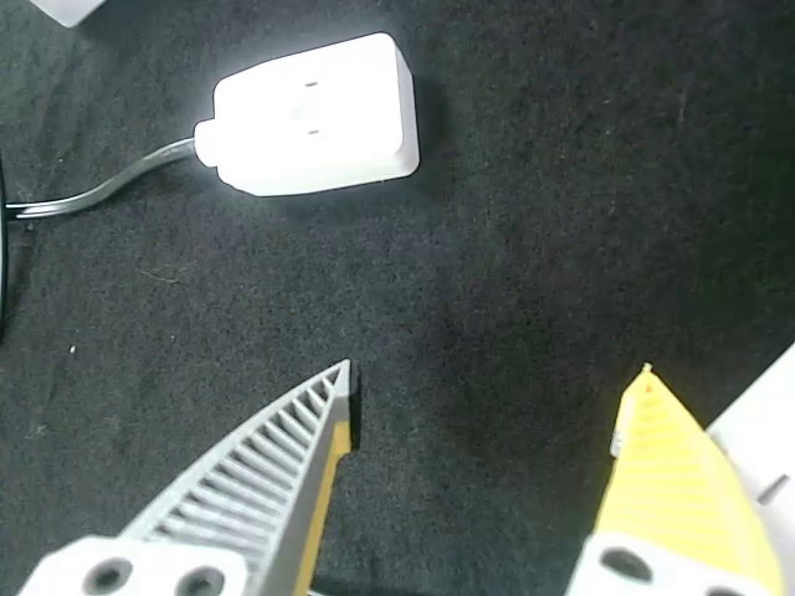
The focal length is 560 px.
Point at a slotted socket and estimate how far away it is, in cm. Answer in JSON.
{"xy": [312, 117], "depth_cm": 11.6}
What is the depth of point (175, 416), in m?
0.144
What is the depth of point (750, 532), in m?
0.075
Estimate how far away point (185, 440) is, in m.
0.142
